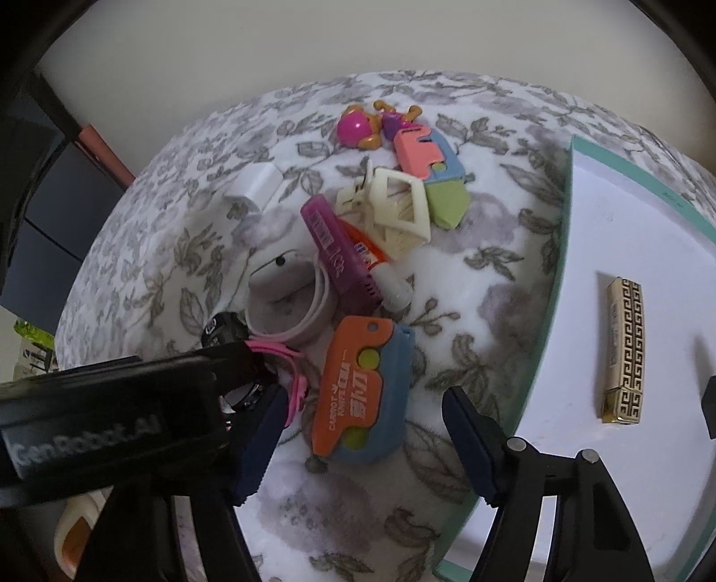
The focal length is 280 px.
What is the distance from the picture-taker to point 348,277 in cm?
14.0

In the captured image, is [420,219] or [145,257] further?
[145,257]

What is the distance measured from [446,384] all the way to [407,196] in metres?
0.11

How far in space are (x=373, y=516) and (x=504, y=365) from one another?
4.08 inches

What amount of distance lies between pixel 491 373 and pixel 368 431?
68 millimetres

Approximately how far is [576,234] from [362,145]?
0.19 meters

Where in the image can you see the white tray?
(574, 224)

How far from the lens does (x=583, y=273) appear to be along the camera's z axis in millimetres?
127

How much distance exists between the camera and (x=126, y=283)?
0.863 ft

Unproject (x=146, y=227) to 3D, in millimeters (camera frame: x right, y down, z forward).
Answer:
(-326, -132, 304)

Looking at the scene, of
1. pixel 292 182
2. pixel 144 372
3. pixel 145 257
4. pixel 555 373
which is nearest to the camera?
pixel 144 372

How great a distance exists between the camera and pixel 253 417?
0.267 ft

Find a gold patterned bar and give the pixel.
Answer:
(624,349)

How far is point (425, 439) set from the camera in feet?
0.41

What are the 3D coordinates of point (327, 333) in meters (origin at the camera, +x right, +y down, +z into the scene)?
(-0.021, 0.011, 0.159)

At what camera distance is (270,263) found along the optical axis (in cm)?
15.0

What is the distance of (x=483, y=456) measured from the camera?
2.79 inches

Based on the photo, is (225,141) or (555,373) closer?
(555,373)

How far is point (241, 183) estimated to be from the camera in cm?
21.0
